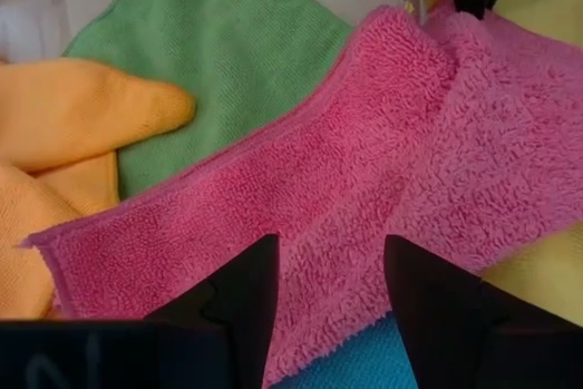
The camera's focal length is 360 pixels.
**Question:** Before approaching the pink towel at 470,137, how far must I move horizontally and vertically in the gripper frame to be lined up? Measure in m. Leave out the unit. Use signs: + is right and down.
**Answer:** 0.060, -0.025

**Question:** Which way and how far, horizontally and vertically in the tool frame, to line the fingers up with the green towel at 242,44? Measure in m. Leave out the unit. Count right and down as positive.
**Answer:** -0.052, -0.066

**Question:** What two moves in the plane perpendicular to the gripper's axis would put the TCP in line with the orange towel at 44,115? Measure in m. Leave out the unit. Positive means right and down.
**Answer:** -0.178, -0.023

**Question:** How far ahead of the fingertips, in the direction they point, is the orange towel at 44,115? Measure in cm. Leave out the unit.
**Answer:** 13.3

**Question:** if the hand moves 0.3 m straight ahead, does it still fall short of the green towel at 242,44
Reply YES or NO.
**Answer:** NO

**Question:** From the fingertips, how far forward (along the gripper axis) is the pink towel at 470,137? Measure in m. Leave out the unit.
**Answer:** 0.055

